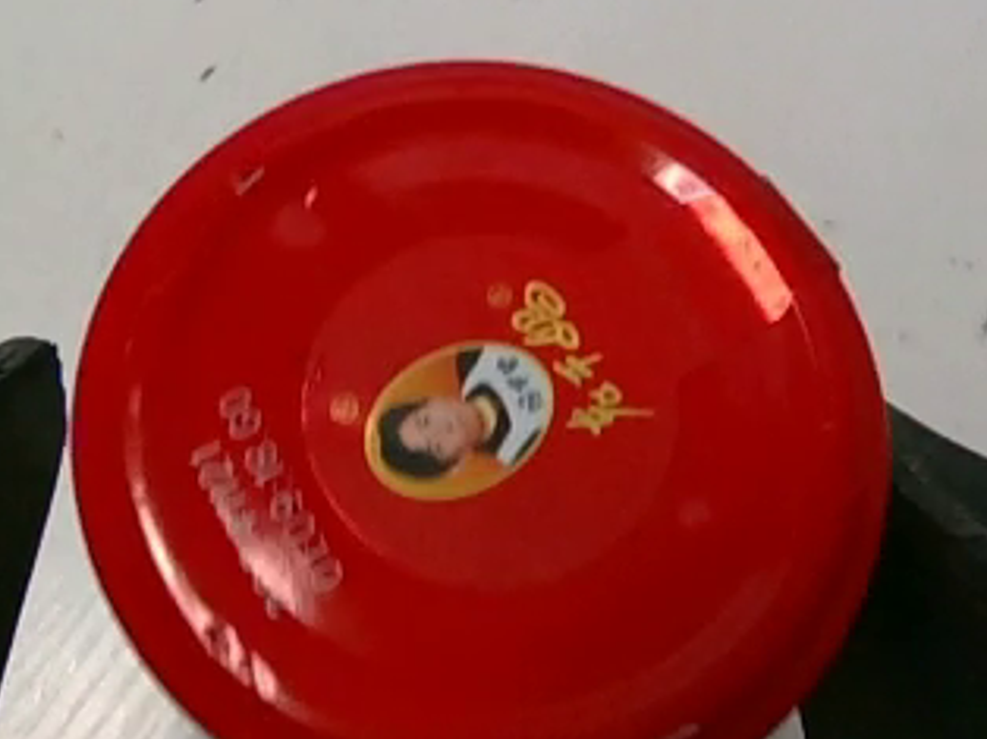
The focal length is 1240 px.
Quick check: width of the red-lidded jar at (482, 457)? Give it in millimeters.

62

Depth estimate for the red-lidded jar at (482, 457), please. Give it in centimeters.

9.4

